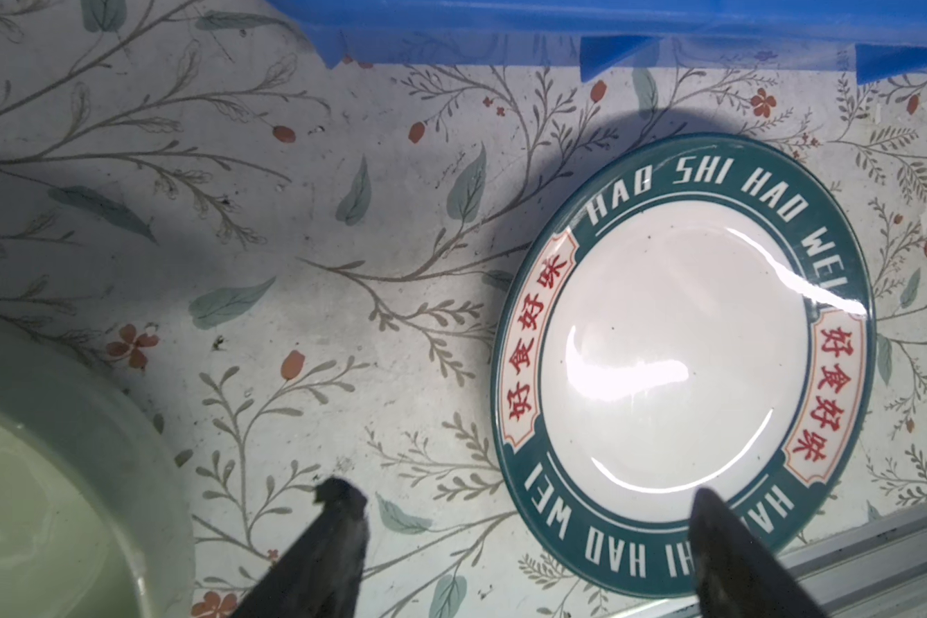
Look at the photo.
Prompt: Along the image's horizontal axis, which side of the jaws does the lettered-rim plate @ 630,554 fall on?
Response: Right.

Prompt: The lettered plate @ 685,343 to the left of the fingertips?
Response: Nope.

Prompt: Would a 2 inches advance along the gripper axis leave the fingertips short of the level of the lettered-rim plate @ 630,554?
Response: Yep.

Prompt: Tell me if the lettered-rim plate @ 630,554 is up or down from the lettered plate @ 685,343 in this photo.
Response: Down.

